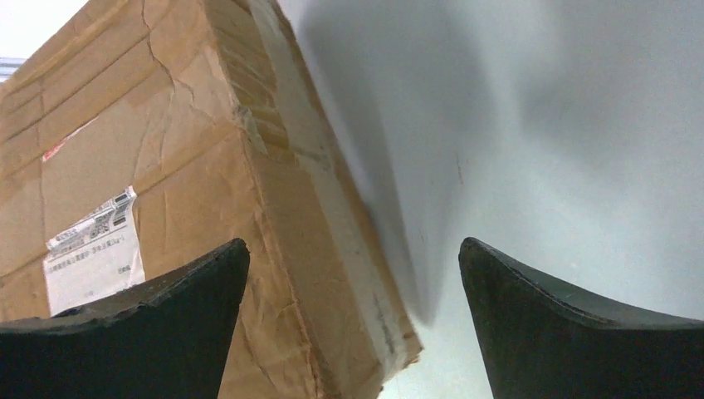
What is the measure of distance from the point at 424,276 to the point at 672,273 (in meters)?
0.14

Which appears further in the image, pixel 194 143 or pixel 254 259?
pixel 194 143

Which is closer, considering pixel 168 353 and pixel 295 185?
pixel 168 353

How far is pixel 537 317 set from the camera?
85 mm

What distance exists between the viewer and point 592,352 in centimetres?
6.5

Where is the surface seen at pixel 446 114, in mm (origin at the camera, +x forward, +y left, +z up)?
(212, -54, 51)

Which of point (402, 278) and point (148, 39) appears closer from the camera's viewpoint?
point (148, 39)

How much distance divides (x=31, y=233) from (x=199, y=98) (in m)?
0.15

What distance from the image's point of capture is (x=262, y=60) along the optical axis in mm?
201

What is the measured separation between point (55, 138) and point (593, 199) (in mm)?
303

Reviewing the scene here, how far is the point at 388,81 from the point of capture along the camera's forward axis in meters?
0.25

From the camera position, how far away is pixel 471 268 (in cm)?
13.3

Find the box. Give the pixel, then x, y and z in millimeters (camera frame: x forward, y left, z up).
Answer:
(166,134), at (180, 96, 33)

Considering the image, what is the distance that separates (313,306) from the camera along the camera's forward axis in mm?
142

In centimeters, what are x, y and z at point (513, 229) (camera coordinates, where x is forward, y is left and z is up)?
(18.6, -8.3, -1.6)

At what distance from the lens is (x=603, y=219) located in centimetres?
15.1

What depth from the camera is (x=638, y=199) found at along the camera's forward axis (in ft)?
0.46

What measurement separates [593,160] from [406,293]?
158mm
